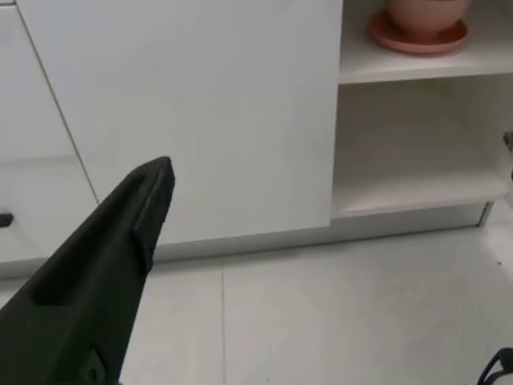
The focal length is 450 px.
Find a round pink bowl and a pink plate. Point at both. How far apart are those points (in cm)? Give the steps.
Round pink bowl: pixel (431, 4), depth ≈ 70.1 cm
Pink plate: pixel (385, 32), depth ≈ 74.7 cm
Difference in the image plane ≈ 6.8 cm
Depth difference = 74.7 - 70.1 = 4.6 cm
Straight-line distance = √(difference in the image plane² + depth difference²) = √(6.8² + 4.6²) = 8.2 cm
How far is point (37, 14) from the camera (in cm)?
53.6
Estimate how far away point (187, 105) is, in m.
0.641
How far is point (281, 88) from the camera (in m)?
0.653
